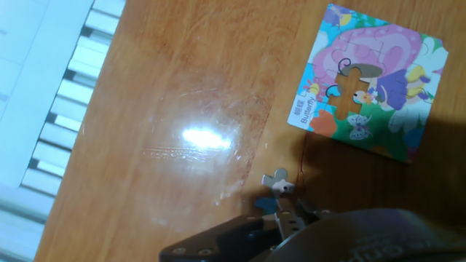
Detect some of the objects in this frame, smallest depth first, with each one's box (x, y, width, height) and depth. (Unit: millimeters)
butterfly jigsaw puzzle: [288, 4, 160, 158]; 308 mm
white keyboard: [0, 0, 125, 261]; 318 mm

